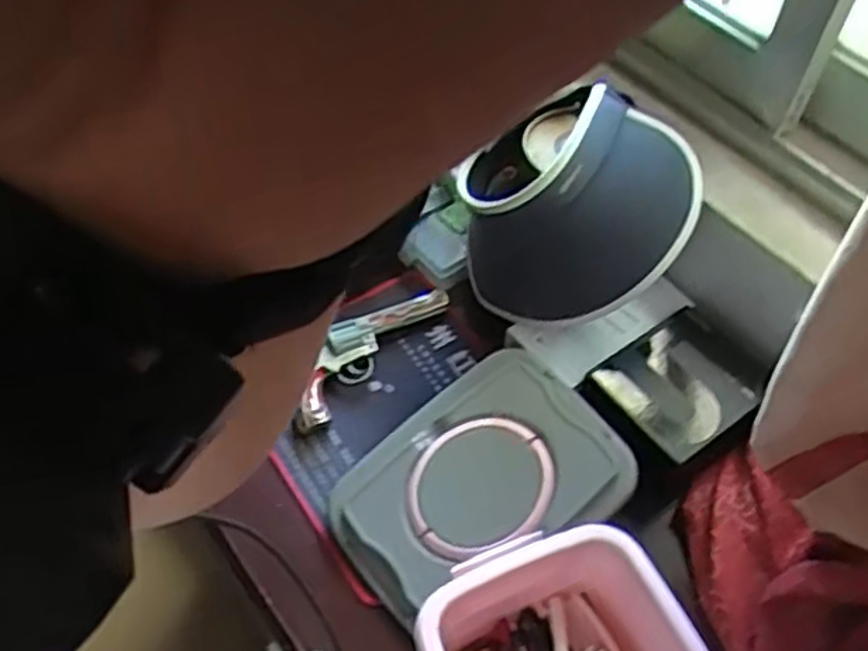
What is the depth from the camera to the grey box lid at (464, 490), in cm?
74.1
